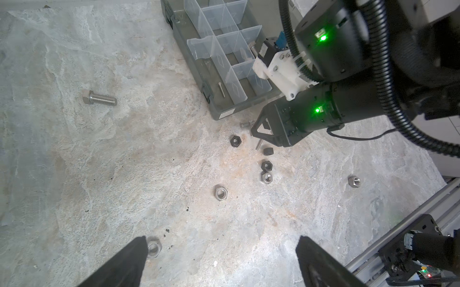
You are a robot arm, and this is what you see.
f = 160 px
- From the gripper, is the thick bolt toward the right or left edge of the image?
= left
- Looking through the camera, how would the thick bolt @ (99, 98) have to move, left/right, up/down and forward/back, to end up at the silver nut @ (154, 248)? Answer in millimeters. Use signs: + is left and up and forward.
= [-108, -241, -23]
